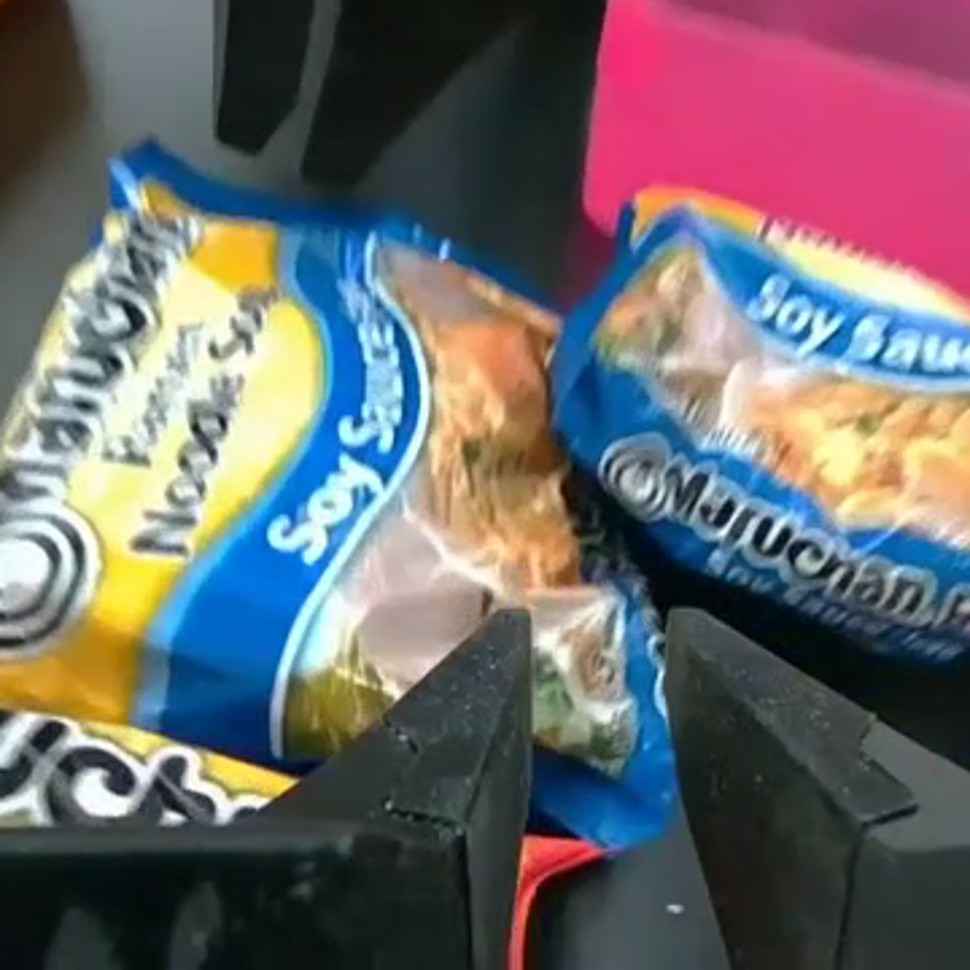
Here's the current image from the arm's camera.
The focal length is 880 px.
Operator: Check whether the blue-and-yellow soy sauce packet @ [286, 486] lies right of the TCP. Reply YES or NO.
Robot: NO
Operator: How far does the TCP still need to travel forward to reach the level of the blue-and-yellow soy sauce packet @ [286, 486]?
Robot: Approx. 18 mm.
